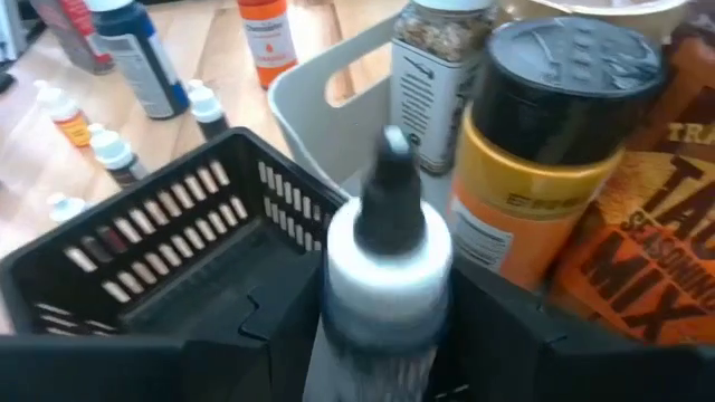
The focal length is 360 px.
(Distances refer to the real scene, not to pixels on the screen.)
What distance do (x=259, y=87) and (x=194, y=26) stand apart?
162mm

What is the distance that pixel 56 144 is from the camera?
269 millimetres

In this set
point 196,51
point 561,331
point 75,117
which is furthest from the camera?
point 196,51

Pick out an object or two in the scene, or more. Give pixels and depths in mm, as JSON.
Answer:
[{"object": "black basket", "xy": [169, 258], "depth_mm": 191}, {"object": "seasoning packet", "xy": [655, 235], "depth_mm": 106}, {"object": "small dropper bottle", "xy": [388, 239], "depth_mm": 77}, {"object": "black-lidded orange jar", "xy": [536, 145], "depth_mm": 95}]

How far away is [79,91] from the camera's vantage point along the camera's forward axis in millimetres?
318

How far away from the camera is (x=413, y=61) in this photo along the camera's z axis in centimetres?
17.4

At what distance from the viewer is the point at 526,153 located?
3.87 inches

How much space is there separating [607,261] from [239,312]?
119mm

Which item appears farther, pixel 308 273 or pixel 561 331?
pixel 308 273

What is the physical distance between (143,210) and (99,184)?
112mm

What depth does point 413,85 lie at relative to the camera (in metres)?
0.183

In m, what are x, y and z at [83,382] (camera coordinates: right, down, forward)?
(-0.026, 0.017, 0.034)

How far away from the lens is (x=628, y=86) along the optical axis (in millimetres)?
80

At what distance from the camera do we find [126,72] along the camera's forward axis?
0.814 ft

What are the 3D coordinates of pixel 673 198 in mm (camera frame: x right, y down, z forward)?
(89, -2, 100)

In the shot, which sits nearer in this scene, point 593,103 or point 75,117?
point 593,103

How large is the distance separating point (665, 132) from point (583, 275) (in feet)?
0.181

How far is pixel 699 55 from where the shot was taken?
9.1 centimetres
